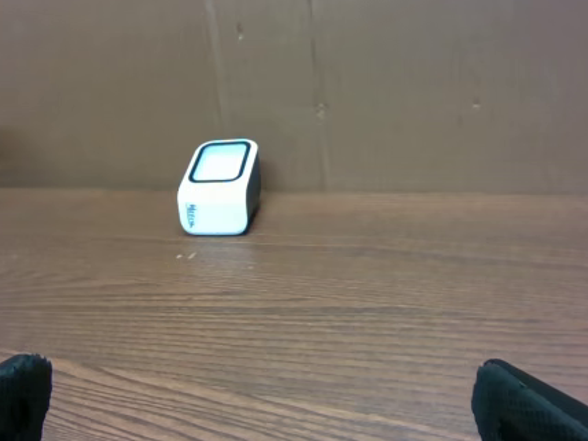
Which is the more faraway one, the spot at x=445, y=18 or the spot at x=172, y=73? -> The spot at x=172, y=73
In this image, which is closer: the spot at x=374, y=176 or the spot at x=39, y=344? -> The spot at x=39, y=344
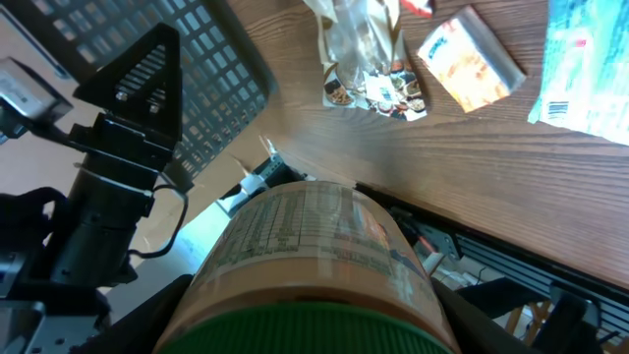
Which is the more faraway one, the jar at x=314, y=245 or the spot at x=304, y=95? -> The spot at x=304, y=95
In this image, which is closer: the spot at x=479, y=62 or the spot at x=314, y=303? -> The spot at x=314, y=303
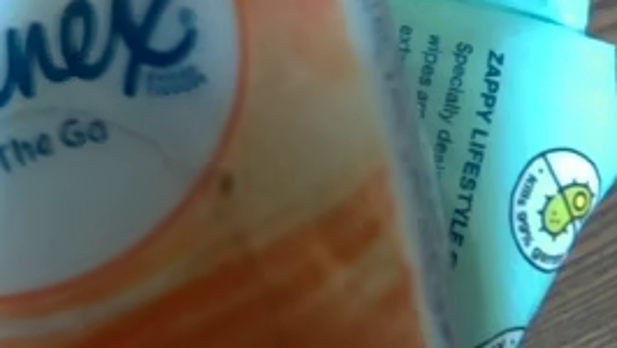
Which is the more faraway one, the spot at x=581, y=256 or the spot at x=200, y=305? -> The spot at x=581, y=256
